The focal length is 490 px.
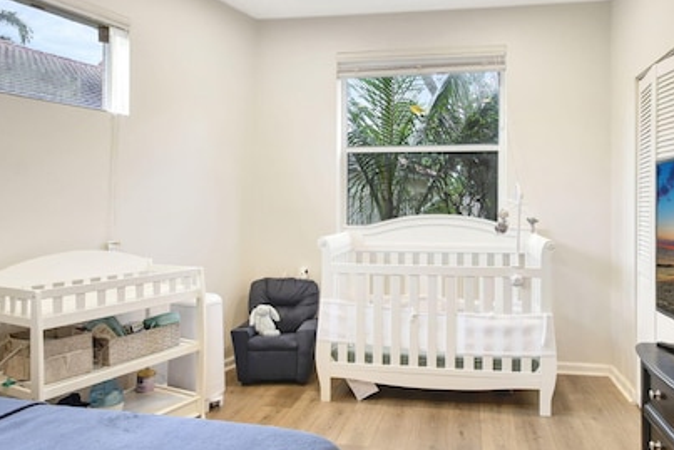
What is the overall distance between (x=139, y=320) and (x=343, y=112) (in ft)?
6.62

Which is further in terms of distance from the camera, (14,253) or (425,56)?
(425,56)

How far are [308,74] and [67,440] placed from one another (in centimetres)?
297

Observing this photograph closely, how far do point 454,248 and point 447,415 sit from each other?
1.14 metres

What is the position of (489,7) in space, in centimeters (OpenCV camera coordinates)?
(109, -156, 329)

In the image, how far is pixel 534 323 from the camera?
2.70 meters

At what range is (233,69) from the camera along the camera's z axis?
11.9 feet

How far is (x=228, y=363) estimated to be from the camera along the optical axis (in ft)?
12.2

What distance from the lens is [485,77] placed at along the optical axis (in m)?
3.44

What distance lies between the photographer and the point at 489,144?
3477 millimetres

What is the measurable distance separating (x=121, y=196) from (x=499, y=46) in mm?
2624

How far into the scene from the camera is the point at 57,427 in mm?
1470

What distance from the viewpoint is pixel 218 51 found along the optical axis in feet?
11.3

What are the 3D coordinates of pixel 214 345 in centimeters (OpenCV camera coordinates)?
(-69, 69, 298)

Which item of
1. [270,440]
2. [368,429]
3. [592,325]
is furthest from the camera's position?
[592,325]

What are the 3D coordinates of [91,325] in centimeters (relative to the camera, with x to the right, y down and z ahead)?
(-110, 45, 241)

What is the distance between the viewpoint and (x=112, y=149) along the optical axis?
9.00 feet

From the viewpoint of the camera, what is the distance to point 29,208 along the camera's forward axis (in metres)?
2.37

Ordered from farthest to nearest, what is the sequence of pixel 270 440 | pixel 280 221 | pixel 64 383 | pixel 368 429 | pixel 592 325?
pixel 280 221, pixel 592 325, pixel 368 429, pixel 64 383, pixel 270 440

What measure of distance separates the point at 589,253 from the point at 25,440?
313 cm

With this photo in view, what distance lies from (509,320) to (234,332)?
1.76 metres

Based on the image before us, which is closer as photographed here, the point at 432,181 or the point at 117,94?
the point at 117,94
